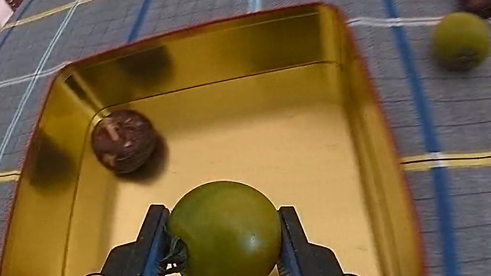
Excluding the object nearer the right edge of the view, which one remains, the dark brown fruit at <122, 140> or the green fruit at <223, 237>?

the dark brown fruit

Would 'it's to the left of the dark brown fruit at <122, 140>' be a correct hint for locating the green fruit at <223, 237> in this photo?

no

